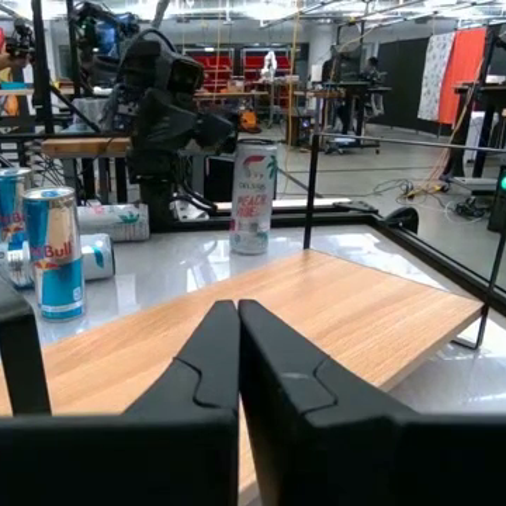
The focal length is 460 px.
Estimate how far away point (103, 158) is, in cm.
206.4
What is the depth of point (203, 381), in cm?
6.9
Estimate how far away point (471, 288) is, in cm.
52.0
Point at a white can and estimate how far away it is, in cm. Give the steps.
Location: (97, 250)
Edges: (96, 235), (100, 278)
Apparent size = sqrt((100 - 96)**2 + (278 - 235)**2) = 43 px
Real size ~ 5.5 cm
Distance = focal length * real size / apparent size = 460 * 5.5 / 43 = 58.8 cm
